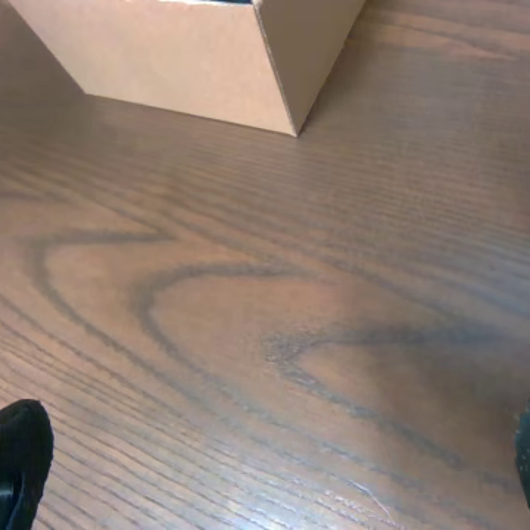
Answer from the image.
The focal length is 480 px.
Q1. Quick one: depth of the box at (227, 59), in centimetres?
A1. 27.4 centimetres

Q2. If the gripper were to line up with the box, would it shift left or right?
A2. left

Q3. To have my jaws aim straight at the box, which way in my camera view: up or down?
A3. up

